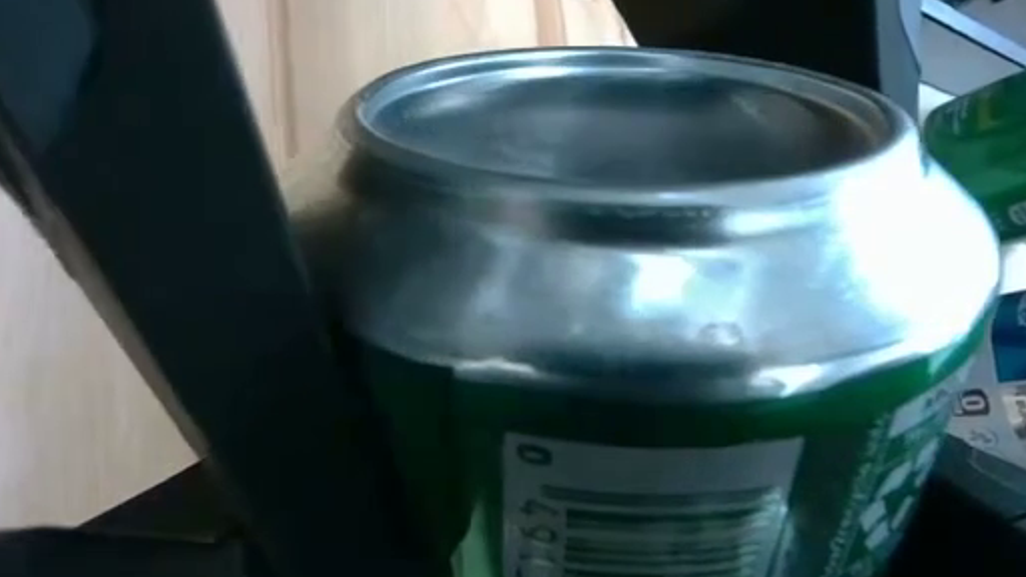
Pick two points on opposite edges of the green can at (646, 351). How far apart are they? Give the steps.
Actual size ≈ 5.3 cm
Opposite edges: (353, 351), (972, 351)
Size in the image = 972 - 353 = 619 px
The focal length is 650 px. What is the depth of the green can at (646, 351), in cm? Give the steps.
Distance = focal length * actual size / size in the image = 650 * 5.3 / 619 = 5.6 cm
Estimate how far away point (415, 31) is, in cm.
32.5
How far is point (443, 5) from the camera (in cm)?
33.9
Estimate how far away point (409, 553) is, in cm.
6.5
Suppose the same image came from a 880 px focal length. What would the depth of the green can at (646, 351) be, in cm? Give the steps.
Distance = focal length * actual size / size in the image = 880 * 5.3 / 619 = 7.5 cm
